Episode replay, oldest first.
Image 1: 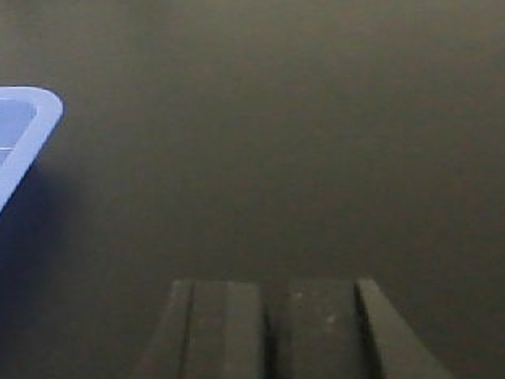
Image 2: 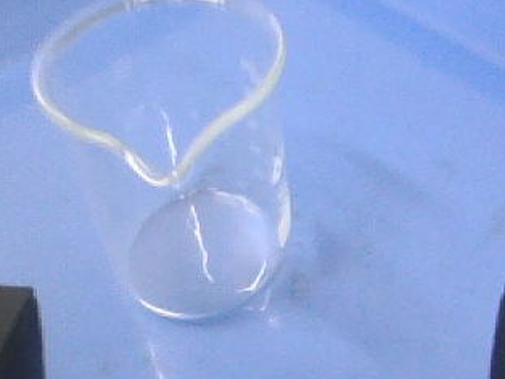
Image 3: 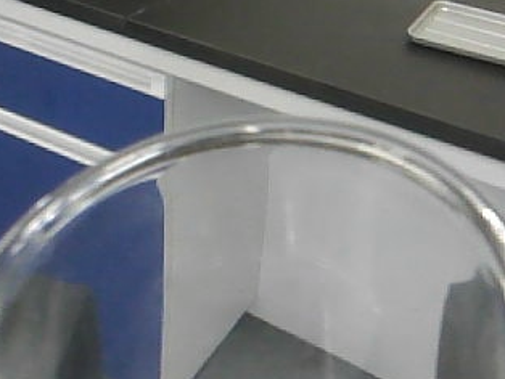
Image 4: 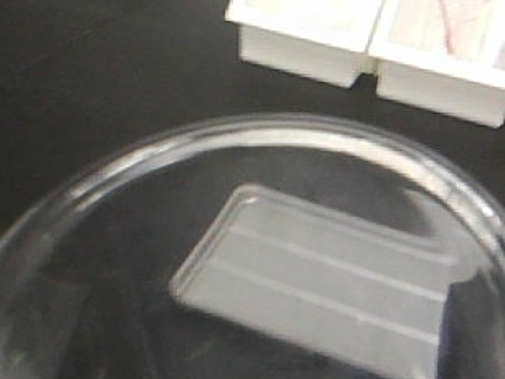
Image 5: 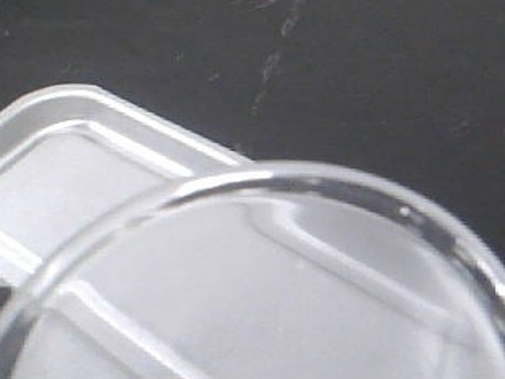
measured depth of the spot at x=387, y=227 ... 0.184 metres
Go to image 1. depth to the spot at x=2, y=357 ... 0.322 metres
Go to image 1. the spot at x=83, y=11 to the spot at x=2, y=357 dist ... 0.354 metres
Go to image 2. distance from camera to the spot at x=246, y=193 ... 0.257 metres
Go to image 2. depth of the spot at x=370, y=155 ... 0.262 metres
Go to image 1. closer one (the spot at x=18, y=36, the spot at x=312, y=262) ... the spot at x=312, y=262
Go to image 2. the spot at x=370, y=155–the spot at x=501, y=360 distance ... 0.158 metres
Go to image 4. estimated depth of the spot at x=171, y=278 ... 0.119 metres
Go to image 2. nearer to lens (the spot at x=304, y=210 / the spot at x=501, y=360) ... the spot at x=501, y=360
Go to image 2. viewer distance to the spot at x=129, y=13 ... 0.213 metres
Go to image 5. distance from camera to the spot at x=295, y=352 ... 0.180 metres
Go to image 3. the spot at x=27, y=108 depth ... 1.133 metres
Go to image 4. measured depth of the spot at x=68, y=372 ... 0.107 metres
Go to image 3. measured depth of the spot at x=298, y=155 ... 0.116 metres
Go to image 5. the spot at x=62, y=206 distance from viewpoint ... 0.191 metres
